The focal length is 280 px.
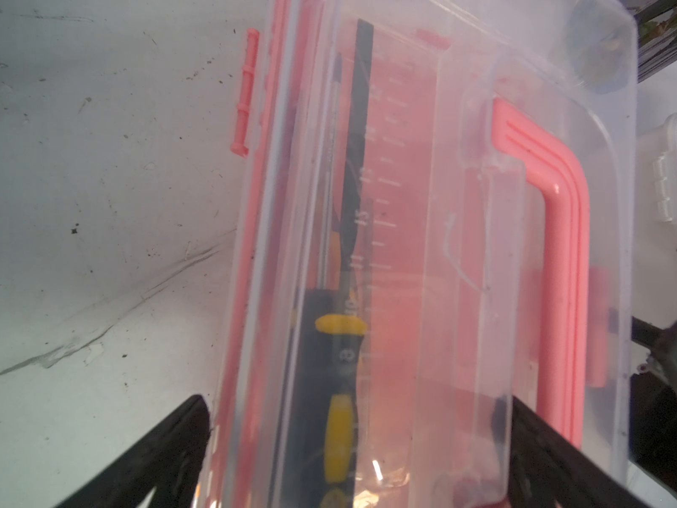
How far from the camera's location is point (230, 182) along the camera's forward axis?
182mm

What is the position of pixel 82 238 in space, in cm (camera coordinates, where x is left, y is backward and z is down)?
(13.5, -15.9, -0.8)

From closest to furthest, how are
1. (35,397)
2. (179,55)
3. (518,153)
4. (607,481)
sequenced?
(607,481)
(518,153)
(35,397)
(179,55)

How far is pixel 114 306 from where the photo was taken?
0.16 meters

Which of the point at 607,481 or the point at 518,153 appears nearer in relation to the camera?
the point at 607,481

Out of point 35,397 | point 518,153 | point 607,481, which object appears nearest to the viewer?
point 607,481

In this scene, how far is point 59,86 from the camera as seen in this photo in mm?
159

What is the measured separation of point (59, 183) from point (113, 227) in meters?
0.03

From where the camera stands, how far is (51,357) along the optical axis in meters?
0.15

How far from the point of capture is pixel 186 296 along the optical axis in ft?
0.56

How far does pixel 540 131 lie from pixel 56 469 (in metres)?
0.26

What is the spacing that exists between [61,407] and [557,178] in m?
0.24

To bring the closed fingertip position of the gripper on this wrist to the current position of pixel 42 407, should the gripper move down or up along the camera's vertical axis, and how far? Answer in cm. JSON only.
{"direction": "down", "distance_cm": 2.2}

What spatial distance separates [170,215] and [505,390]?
0.608 feet

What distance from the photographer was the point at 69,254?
0.16 metres

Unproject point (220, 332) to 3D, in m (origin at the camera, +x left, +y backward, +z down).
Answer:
(0.070, -0.177, 0.044)

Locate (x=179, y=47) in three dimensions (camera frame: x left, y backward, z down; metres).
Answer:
(0.095, -0.177, -0.117)

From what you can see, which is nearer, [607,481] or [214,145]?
[607,481]

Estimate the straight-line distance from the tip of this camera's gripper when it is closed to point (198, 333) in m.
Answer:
0.12

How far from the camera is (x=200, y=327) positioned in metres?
0.17

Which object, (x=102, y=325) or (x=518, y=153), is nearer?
(x=518, y=153)

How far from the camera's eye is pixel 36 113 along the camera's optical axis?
6.14 inches

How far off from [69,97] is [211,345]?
0.481ft

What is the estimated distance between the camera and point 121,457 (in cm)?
6.9

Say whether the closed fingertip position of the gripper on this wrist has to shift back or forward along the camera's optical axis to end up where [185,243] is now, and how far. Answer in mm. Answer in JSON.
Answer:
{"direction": "forward", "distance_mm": 78}

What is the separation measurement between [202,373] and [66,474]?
7.2 cm

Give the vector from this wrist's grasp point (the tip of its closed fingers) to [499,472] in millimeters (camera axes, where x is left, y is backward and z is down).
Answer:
(-50, 0, 21)
